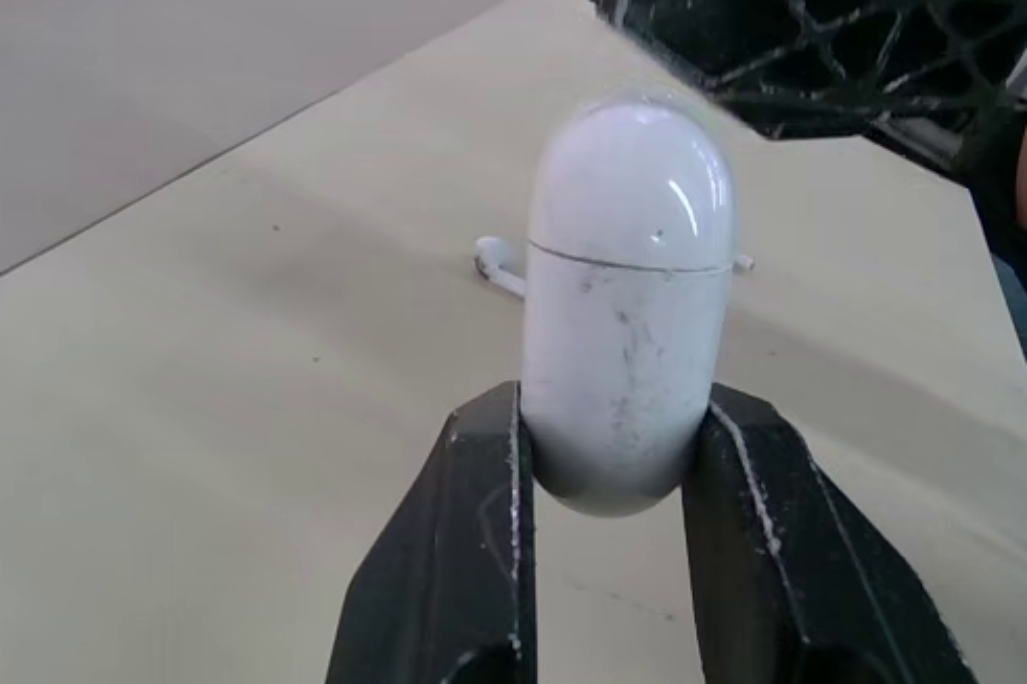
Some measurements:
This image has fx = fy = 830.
the white earbud case at 626,304 grasp width (cm)	2.0
camera proximity the small white earbud at 496,260 vs the white earbud case at 626,304	white earbud case
the white earbud case at 626,304 major axis length (cm)	4.3
